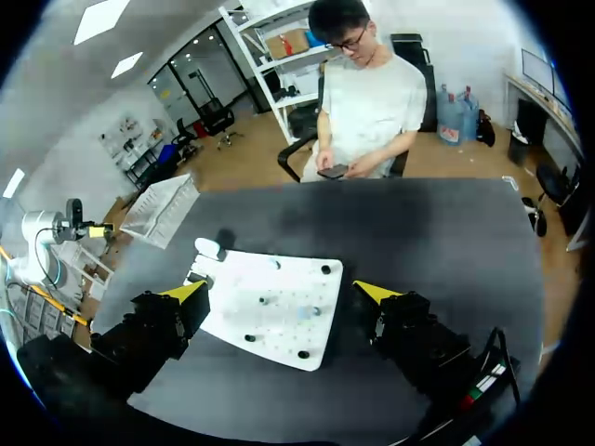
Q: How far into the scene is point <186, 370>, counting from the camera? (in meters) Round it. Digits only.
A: 0.23
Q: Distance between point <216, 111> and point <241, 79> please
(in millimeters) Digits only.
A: 1007
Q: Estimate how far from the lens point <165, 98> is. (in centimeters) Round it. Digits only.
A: 378
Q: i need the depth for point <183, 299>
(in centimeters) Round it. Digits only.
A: 8
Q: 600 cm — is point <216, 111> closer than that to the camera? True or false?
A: True
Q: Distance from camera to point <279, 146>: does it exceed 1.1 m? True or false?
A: True
